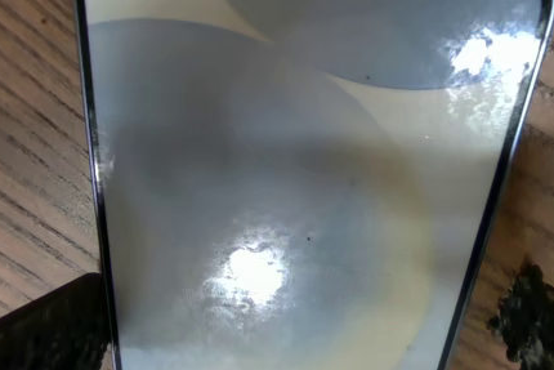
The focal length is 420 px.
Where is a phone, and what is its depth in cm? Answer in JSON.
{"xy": [311, 57], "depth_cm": 7.1}
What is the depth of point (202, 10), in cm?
6.9
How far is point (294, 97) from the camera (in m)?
0.073
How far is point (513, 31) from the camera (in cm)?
6.9
